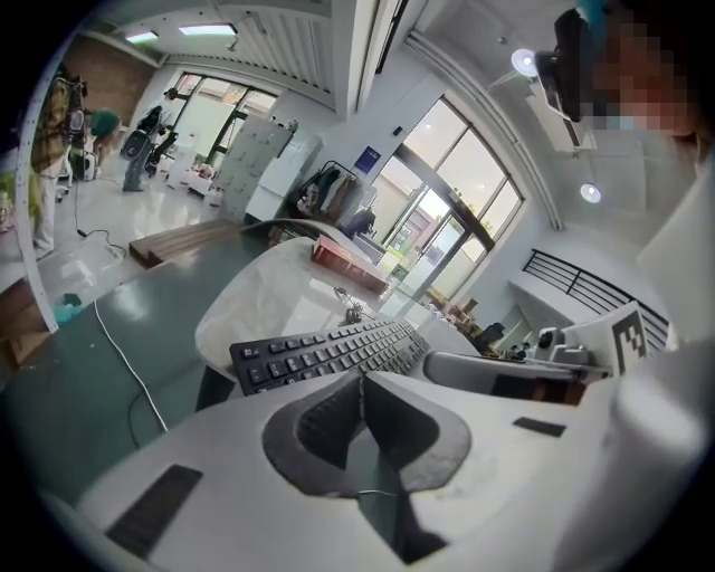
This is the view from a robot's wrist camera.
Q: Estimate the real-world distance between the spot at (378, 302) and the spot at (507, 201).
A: 5.46m
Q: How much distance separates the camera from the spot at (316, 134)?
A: 2.09m
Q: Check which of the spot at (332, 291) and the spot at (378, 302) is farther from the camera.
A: the spot at (378, 302)
